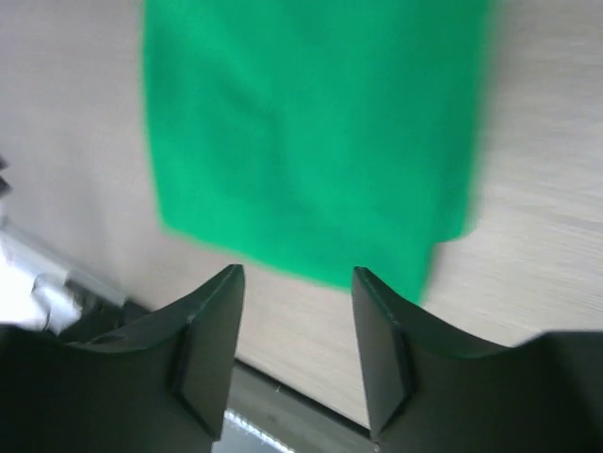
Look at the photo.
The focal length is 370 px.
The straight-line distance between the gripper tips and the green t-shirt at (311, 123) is 0.128 metres.
